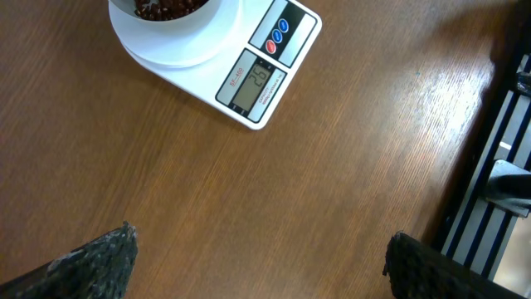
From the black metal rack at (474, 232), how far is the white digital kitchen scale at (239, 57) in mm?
~316 millimetres

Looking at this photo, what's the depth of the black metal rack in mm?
~285 millimetres

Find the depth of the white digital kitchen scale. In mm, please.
~298 millimetres

